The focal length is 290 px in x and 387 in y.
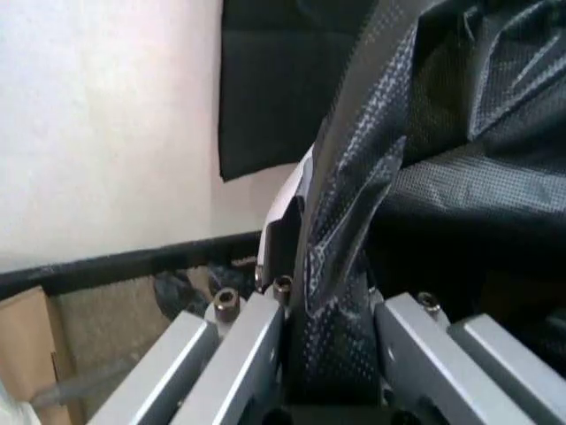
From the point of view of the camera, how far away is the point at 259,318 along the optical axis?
0.266ft

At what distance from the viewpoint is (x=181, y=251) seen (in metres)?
0.441

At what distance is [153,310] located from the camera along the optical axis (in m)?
0.432

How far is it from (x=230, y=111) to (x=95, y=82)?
116 mm

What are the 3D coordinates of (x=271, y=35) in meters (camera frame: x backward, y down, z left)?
(-0.246, -0.116, 0.008)

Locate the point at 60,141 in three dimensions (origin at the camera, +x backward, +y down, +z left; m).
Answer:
(-0.264, -0.051, 0.206)

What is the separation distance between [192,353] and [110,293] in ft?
1.388

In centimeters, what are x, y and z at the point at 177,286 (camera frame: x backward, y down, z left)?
(-45.5, 8.6, 16.5)

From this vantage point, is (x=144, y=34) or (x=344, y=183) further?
(x=144, y=34)

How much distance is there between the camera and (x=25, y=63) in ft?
0.716

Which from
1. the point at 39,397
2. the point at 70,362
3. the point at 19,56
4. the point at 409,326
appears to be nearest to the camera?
the point at 409,326

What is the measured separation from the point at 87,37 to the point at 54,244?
0.222m

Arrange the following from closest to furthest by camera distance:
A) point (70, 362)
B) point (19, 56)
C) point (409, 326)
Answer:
point (409, 326)
point (19, 56)
point (70, 362)

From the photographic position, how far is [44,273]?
369 mm

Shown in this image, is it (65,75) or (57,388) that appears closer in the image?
(65,75)

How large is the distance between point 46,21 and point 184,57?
0.098m

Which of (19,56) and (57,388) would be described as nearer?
(19,56)

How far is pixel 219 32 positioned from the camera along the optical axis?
256 millimetres

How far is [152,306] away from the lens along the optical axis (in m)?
0.435

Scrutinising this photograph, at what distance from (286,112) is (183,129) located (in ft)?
0.365

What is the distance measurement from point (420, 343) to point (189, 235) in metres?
0.403

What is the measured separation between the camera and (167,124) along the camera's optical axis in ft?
0.963

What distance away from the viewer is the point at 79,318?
397mm
